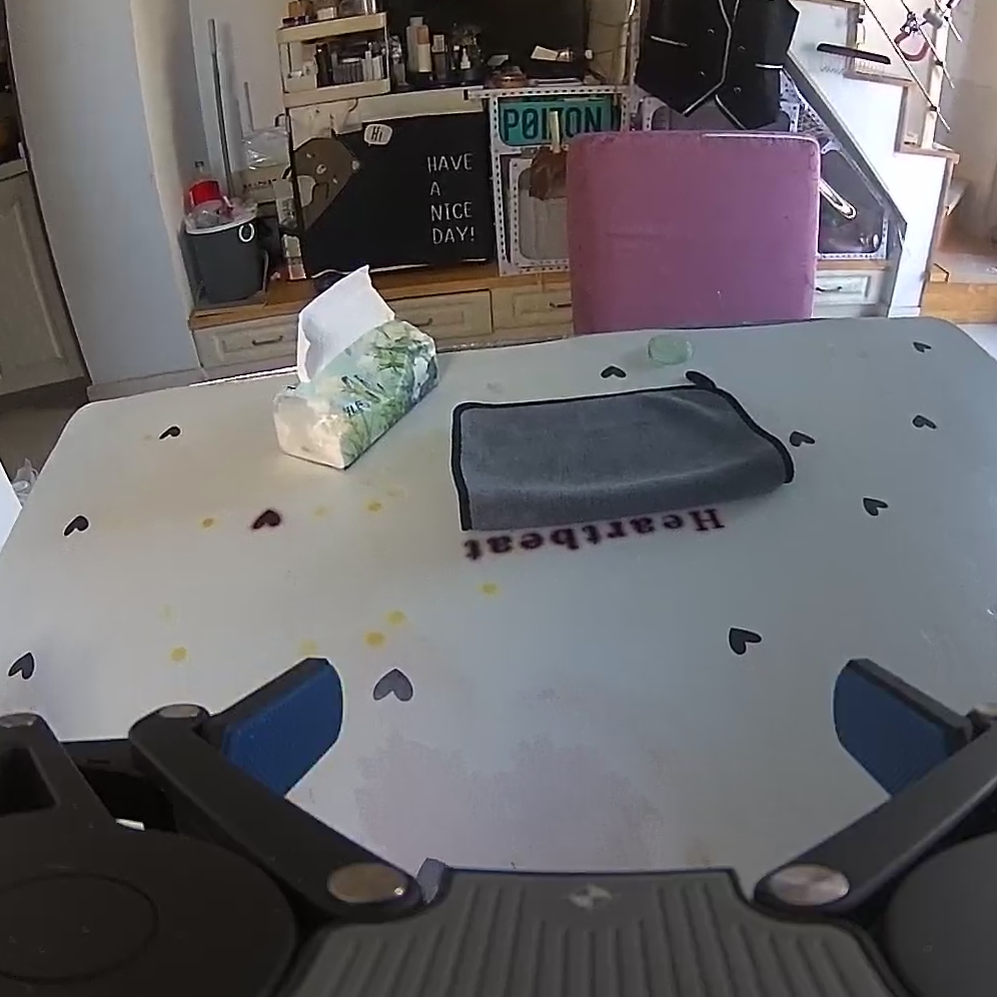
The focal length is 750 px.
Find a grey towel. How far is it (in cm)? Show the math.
Pixel: (614, 453)
Endpoints: (453, 473), (766, 432)
Span in pixels = sqrt((766 - 453)^2 + (473 - 432)^2) = 316 px
Real span ≈ 30.2 cm
Depth = focal length * real span / span in pixels = 750 * 30.2 / 316 = 71.7 cm
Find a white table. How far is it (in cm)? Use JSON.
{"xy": [591, 663], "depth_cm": 52.7}
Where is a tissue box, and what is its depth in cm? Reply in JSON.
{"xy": [356, 402], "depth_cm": 68.6}
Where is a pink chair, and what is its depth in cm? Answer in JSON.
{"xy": [694, 228], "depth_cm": 203.7}
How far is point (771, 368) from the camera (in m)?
0.861
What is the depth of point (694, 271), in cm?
210.6
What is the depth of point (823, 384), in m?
0.834
